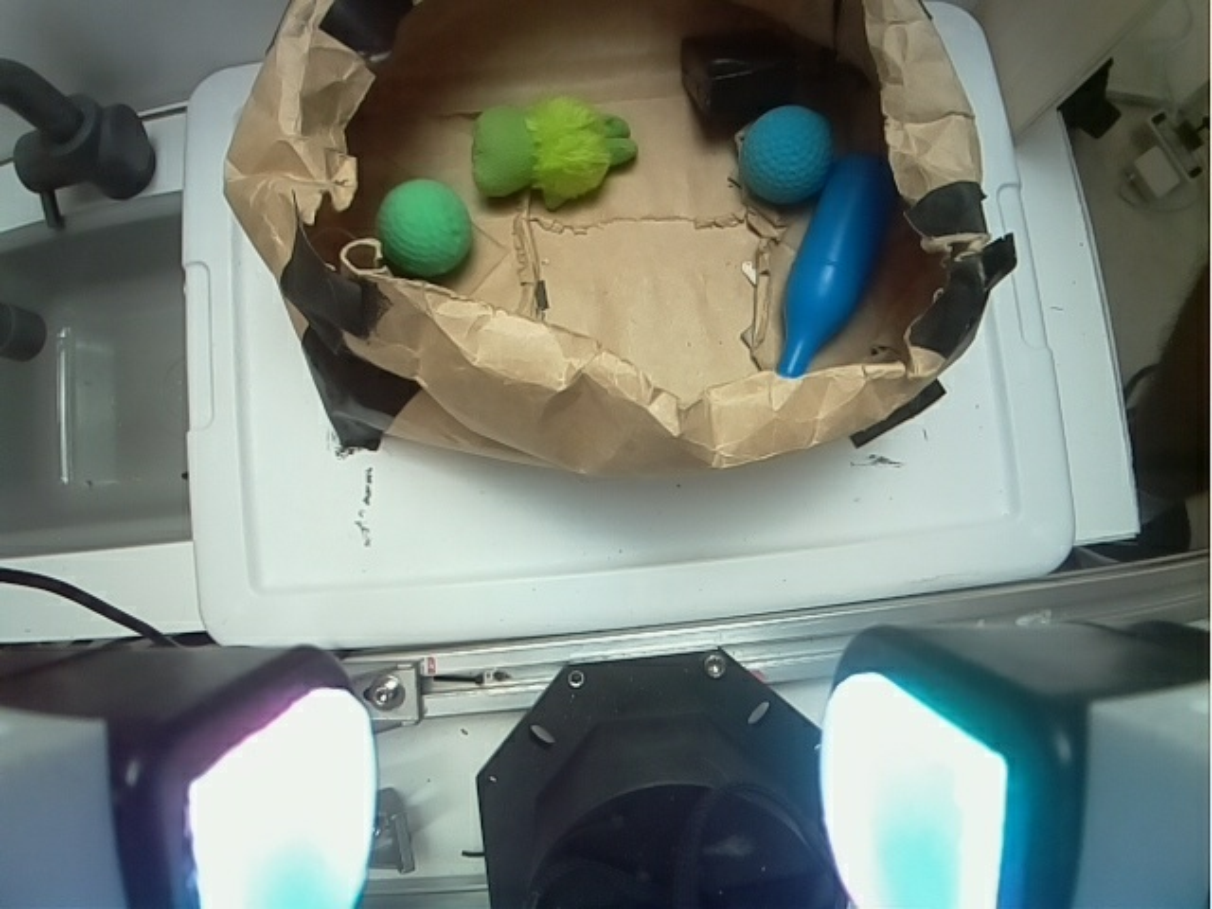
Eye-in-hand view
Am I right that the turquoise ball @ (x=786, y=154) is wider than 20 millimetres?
Yes

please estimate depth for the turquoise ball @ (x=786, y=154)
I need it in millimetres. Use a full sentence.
The turquoise ball @ (x=786, y=154) has a depth from the camera of 265 millimetres.

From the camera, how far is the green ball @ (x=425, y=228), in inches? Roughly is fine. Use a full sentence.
The range from the camera to the green ball @ (x=425, y=228) is 11 inches.

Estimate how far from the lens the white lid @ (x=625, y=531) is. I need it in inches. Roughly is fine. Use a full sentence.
The estimated depth of the white lid @ (x=625, y=531) from the camera is 11 inches.

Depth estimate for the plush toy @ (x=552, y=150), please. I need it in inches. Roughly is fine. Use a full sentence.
The plush toy @ (x=552, y=150) sits 11 inches from the camera.

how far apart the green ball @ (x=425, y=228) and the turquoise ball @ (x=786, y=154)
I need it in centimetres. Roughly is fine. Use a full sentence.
The distance of the green ball @ (x=425, y=228) from the turquoise ball @ (x=786, y=154) is about 16 centimetres.

